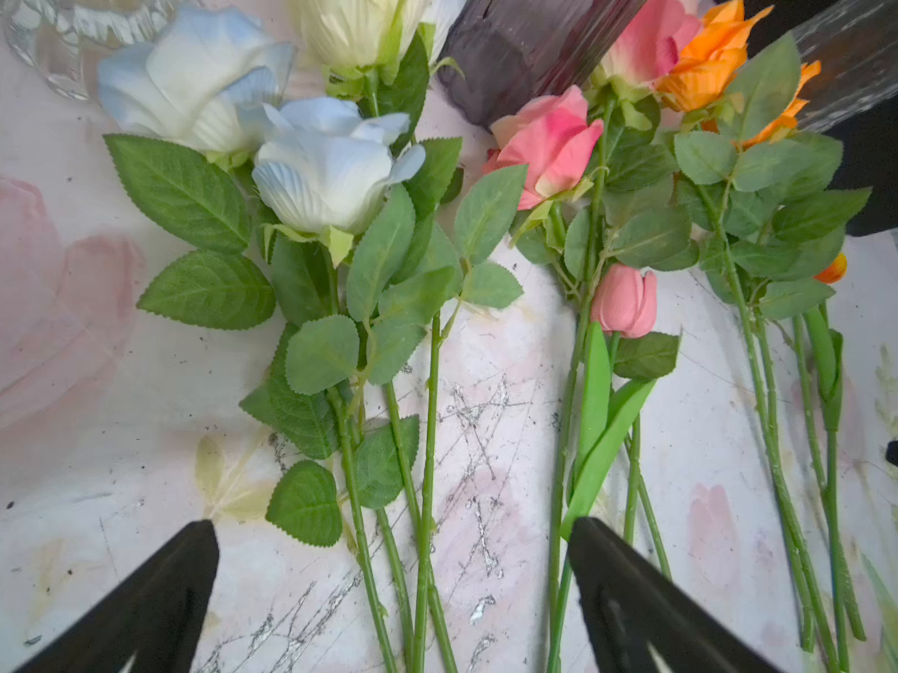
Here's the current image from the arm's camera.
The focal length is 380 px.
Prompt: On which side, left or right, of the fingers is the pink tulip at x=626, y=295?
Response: Right!

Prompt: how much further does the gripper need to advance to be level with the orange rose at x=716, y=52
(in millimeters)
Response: Roughly 242 millimeters.

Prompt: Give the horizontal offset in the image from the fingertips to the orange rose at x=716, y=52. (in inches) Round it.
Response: Roughly 9 inches right for the orange rose at x=716, y=52.

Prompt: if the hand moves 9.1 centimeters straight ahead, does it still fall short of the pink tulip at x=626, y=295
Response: Yes

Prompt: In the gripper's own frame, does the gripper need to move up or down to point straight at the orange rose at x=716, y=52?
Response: For pointing at the orange rose at x=716, y=52, the required vertical shift in the end effector's frame is up.

